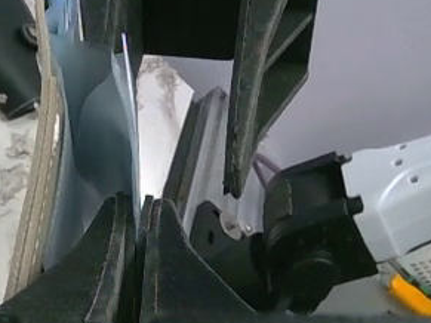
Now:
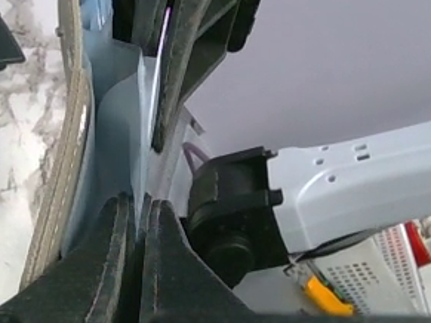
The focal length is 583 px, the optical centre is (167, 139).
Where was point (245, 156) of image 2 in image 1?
[317, 164]
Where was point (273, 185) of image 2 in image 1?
[351, 193]
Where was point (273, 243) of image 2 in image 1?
[358, 254]
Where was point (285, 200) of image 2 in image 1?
[365, 207]
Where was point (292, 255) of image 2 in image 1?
[380, 264]
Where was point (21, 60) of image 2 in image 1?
hidden
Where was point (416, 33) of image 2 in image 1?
out of view
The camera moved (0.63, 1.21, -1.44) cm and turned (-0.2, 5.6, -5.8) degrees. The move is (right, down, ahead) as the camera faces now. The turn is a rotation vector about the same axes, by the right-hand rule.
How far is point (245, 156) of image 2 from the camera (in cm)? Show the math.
Same point in image 1: (317, 164)
Lens distortion: small
With the camera's turn undone = (317, 164) rotated by (0.2, -5.6, 5.8) degrees = (255, 173)
Parallax in y = 173 - 156 = 17 px
Pixels from centre = 173 - 139 = 34 px
Depth = (focal length * move down - pixels from centre * move ahead) / parallax = (583 * 1.21 - 34 * (-1.44)) / 17 = (705.43 - (-48.96)) / 17 = 754.39 / 17 = 44.4 cm
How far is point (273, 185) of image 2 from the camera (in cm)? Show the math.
Same point in image 1: (351, 193)
Lens distortion: small
With the camera's turn undone = (351, 193) rotated by (0.2, -5.6, 5.8) degrees = (284, 205)
Parallax in y = 205 - 185 = 20 px
Pixels from centre = 205 - 139 = 66 px
Depth = (focal length * move down - pixels from centre * move ahead) / parallax = (583 * 1.21 - 66 * (-1.44)) / 20 = (705.43 - (-95.04)) / 20 = 800.47 / 20 = 40.0 cm
